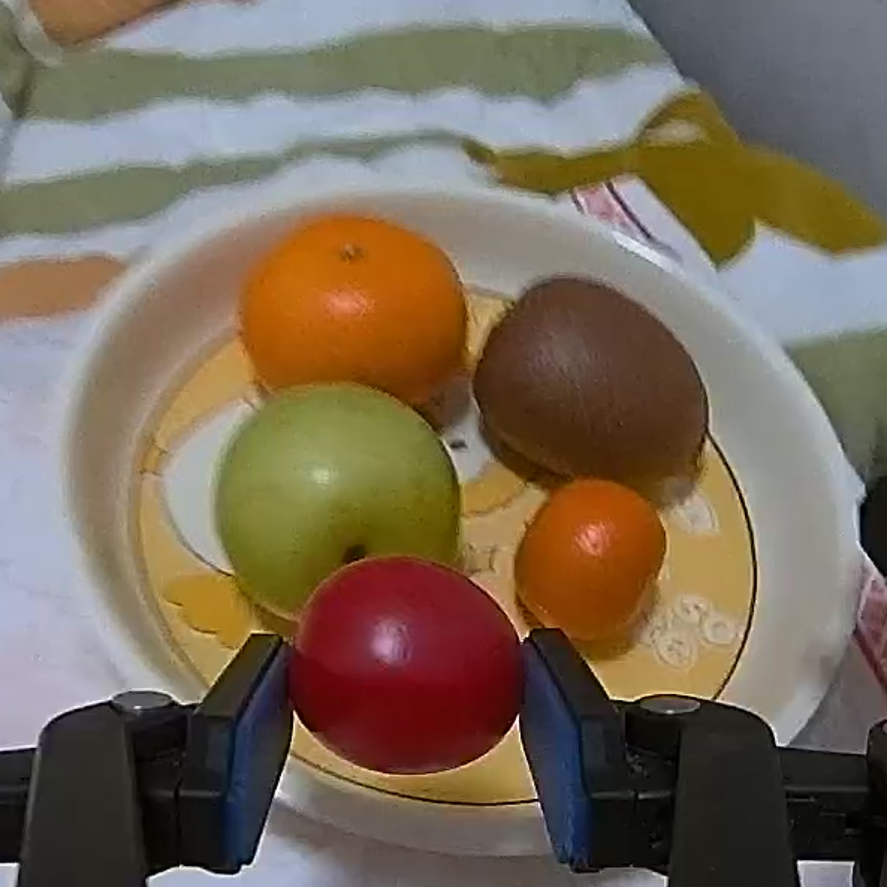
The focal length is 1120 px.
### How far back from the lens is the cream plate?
Approx. 278 millimetres.

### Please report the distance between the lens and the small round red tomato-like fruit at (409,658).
Approx. 138 millimetres.

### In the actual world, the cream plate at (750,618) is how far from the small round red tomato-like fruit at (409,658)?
Approx. 167 millimetres.

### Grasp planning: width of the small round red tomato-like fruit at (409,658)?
Approx. 30 millimetres.

